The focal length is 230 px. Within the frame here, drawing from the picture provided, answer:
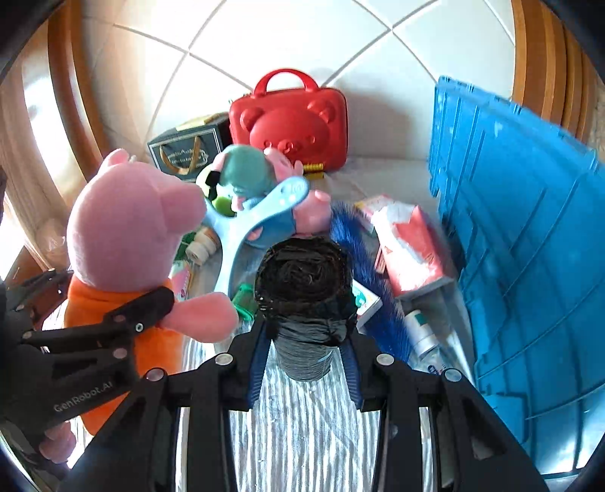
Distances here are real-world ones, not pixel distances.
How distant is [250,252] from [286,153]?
0.268 metres

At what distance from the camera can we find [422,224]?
29.0 cm

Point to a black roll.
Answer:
(302, 276)

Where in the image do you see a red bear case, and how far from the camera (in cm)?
(291, 113), 46.6 cm

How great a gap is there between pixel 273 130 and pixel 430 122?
501 mm

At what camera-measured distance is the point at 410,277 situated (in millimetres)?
292

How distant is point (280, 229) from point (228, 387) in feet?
1.121

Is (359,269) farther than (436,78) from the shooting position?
No

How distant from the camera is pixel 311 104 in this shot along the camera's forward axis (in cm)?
45.5

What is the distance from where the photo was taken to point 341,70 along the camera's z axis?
49.8cm

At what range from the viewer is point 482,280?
0.649 ft

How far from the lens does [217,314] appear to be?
13.5 centimetres

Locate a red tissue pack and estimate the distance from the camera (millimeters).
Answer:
(411, 242), 286 millimeters

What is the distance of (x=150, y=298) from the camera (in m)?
0.108

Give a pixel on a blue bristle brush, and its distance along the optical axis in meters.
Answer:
(362, 265), 0.344 meters

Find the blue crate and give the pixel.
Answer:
(521, 246)

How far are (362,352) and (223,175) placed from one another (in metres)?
0.349

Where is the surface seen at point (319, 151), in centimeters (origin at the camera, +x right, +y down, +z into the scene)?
(4.4, -25.9, 53.8)

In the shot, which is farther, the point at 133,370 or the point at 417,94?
the point at 417,94

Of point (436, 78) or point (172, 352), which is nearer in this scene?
point (172, 352)

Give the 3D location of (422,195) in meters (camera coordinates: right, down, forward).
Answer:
(0.304, -0.151, 0.516)

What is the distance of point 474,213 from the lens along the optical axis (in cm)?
22.1
